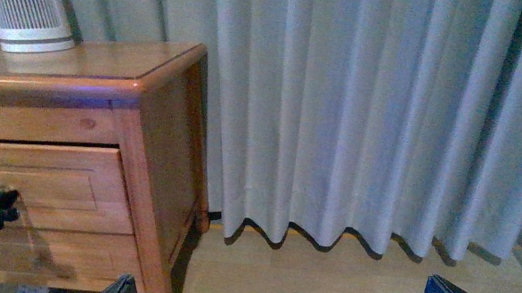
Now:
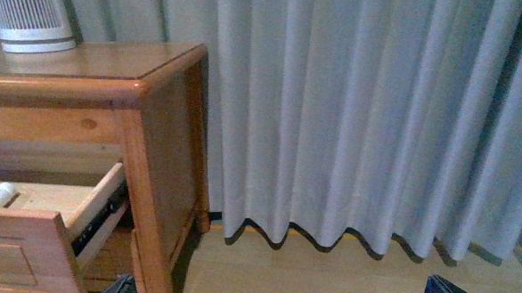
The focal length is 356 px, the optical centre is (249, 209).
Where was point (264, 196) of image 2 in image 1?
[263, 196]
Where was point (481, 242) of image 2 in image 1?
[480, 242]
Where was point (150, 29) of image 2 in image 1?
[150, 29]
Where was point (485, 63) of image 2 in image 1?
[484, 63]
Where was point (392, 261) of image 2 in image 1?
[391, 260]
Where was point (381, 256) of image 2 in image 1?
[381, 256]
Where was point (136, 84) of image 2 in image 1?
[135, 83]
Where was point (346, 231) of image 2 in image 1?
[346, 230]
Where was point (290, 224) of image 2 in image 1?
[290, 224]
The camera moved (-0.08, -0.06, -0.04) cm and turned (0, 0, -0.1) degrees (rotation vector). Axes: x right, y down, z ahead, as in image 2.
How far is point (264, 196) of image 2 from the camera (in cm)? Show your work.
In image 1: (263, 196)
Lens distortion: small
Corrected for the turn = (263, 196) rotated by (0, 0, 0.1) degrees = (263, 196)
Parallax in x = 263 − 264 = -1 px, too small to triangulate
Estimated depth ≈ 94.5 cm
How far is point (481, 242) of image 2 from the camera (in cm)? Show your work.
In image 1: (480, 242)
Lens distortion: small
Corrected for the turn = (480, 242) rotated by (0, 0, 0.1) degrees = (480, 242)
Parallax in x = 480 − 481 = -1 px, too small to triangulate
Estimated depth ≈ 93.5 cm
